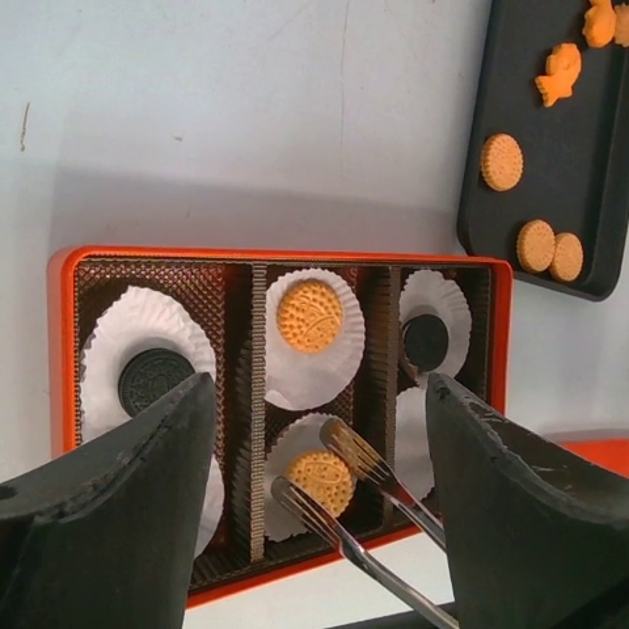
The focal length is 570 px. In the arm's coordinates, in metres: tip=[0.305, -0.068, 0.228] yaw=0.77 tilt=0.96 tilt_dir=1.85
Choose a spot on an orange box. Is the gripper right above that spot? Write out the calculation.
Orange box: pixel (66, 341)
Spot straight below the gripper: (122, 326)
Error right in the image ≈ -0.036 m
Error up in the image ≈ -0.003 m
Image right, in the arm's axes = (cos(yaw), sin(yaw)) = (cos(0.77), sin(0.77)) = (0.718, 0.696)
Image up, in the arm's axes = (-sin(yaw), cos(yaw)) = (-0.696, 0.718)
Move = error right · image right + error up · image up = -0.036 · (0.718, 0.696) + (-0.003) · (-0.696, 0.718) = (-0.024, -0.027) m
Goal = tip + move = (0.305, -0.068) + (-0.024, -0.027) = (0.281, -0.095) m
Length of the move = √((-0.024)² + (-0.027)²) = 0.036 m
Lined up (within 0.02 m)? 0.036 ≥ 0.02, so no
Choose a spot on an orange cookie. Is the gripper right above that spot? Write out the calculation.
Orange cookie: pixel (321, 480)
Spot straight below the gripper: (122, 326)
Error right in the image ≈ 0.130 m
Error up in the image ≈ -0.115 m
Image right, in the arm's axes = (cos(yaw), sin(yaw)) = (cos(0.77), sin(0.77)) = (0.718, 0.696)
Image up, in the arm's axes = (-sin(yaw), cos(yaw)) = (-0.696, 0.718)
Move = error right · image right + error up · image up = 0.130 · (0.718, 0.696) + (-0.115) · (-0.696, 0.718) = (0.173, 0.008) m
Goal = tip + move = (0.305, -0.068) + (0.173, 0.008) = (0.478, -0.060) m
Length of the move = √(0.173² + 0.008²) = 0.173 m
Lined up (within 0.02 m)? 0.173 ≥ 0.02, so no
